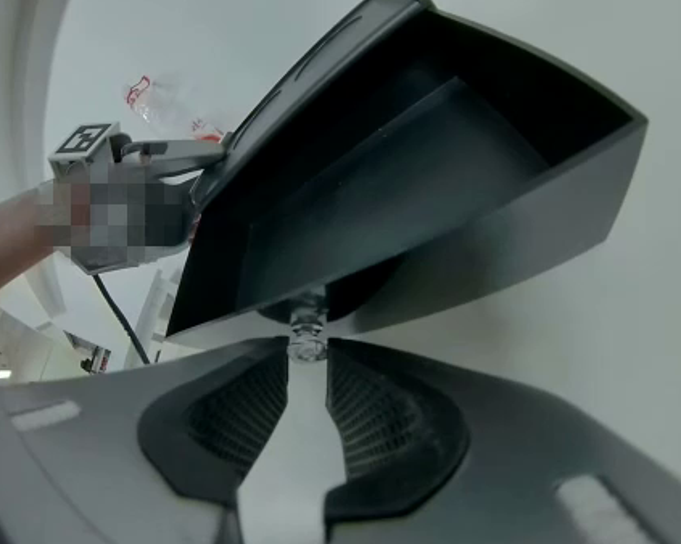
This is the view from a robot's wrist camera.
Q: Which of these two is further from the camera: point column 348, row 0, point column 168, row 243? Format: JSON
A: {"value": "point column 348, row 0"}
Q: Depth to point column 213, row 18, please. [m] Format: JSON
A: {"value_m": 0.242}
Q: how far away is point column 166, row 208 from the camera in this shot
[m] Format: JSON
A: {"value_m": 0.212}
